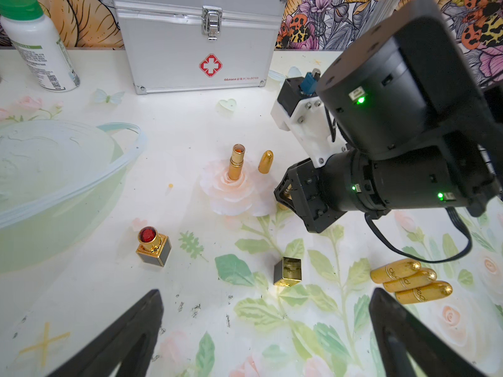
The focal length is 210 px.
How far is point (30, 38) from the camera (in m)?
0.265
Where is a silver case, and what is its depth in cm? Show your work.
Position in the image: (167, 45)
Opposite edges: (124, 46), (273, 46)
Size in pixels = 273 - 124 = 149 px
Physical size ~ 24.6 cm
Depth = focal length * physical size / size in pixels = 210 * 24.6 / 149 = 34.7 cm
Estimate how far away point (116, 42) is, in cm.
43.3
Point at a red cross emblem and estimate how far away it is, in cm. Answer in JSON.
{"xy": [211, 64], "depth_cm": 38.1}
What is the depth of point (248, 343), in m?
0.226
